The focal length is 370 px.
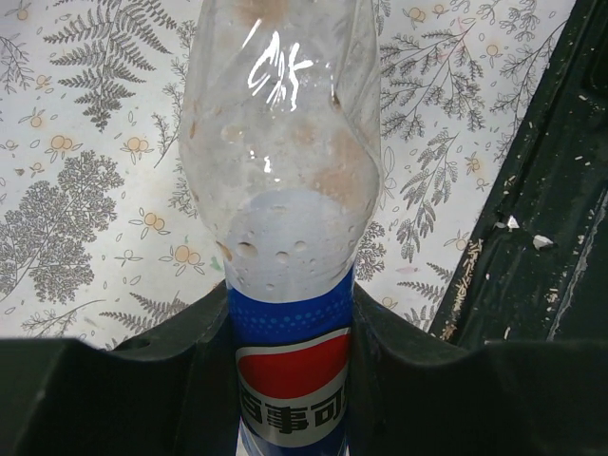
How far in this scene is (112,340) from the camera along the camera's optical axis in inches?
11.12

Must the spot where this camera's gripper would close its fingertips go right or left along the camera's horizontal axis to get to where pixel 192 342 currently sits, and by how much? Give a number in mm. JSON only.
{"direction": "left", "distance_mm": 20}

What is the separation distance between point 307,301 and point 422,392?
0.116ft

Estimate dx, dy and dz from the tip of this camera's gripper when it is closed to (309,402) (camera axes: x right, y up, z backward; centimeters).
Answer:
(0.5, -2.5, 5.6)

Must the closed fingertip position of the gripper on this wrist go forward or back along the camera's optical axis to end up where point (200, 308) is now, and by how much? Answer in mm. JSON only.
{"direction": "back", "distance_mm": 50}

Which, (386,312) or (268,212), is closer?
(268,212)

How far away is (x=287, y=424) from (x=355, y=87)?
0.08 m

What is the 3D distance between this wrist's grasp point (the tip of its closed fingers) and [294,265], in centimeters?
7.4

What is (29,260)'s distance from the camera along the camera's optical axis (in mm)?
285

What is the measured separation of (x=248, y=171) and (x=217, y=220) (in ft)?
0.05

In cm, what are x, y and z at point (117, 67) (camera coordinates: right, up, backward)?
(-14.3, 13.0, -29.4)

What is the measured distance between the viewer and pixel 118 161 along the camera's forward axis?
0.29 m

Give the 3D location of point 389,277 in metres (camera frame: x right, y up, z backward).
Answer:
(0.072, -0.036, -0.288)

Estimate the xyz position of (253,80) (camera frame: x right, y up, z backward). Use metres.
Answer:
(-0.008, 0.029, -0.070)

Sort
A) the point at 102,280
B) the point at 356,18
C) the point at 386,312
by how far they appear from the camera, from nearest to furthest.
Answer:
the point at 356,18 → the point at 386,312 → the point at 102,280

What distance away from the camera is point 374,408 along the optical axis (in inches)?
2.68

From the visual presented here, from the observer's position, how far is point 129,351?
0.07 meters

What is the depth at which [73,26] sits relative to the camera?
295 mm

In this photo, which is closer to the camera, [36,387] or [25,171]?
[36,387]

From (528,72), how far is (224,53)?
31.7cm

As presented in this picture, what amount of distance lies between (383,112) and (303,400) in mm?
253

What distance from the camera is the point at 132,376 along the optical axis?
46mm

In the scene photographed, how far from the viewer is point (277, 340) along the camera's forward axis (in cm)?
8.5

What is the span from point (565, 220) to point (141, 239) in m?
0.34

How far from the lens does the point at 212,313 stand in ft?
0.32

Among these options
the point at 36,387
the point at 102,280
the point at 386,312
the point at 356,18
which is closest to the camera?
the point at 36,387

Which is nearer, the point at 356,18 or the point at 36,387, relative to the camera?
the point at 36,387
